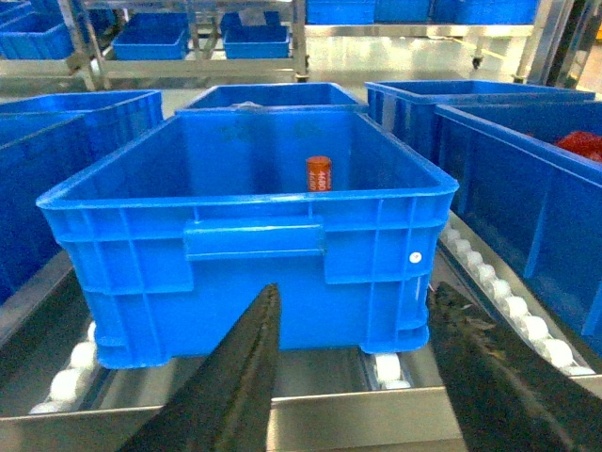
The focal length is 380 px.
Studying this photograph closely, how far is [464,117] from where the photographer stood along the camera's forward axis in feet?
1.934

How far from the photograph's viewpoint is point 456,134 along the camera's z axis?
63.8 centimetres

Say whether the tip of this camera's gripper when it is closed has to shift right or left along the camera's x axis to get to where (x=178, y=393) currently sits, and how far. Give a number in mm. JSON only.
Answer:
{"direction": "left", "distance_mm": 31}

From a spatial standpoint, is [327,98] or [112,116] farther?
[327,98]

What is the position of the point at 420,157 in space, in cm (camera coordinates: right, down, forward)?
(11.7, -7.8, 38.2)

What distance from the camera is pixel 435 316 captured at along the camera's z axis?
0.307 feet

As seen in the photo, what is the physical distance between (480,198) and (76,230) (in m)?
0.532

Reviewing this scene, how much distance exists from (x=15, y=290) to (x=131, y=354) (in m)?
0.227

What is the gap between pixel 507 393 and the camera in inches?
2.62

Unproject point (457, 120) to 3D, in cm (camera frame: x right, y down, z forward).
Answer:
(24.7, -18.7, 61.1)

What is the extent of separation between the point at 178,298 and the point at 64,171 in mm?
422

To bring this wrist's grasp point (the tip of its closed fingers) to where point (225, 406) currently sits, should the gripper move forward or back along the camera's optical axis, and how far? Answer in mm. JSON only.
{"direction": "back", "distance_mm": 37}

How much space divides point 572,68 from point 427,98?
49.2 cm

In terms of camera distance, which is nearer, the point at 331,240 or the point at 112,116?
the point at 331,240

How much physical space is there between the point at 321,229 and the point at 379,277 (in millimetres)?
73

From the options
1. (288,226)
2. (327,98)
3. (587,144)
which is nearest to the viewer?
(288,226)

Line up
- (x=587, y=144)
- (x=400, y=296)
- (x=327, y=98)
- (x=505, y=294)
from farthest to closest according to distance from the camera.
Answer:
(x=327, y=98)
(x=587, y=144)
(x=505, y=294)
(x=400, y=296)

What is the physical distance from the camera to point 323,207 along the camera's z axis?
0.284 m

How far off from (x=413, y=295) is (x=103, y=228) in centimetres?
25.9

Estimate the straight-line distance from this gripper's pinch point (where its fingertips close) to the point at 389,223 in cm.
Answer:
20.4

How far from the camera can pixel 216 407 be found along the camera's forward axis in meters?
0.065

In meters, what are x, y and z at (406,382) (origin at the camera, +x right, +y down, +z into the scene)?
(0.092, 0.136, 0.343)

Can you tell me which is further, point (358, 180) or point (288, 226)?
point (358, 180)

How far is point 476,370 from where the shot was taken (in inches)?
3.03

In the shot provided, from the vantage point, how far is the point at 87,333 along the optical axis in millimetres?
428

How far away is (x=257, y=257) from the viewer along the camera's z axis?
11.13 inches

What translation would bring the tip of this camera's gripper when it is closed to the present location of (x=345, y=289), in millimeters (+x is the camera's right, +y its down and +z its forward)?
(25, 24, 221)
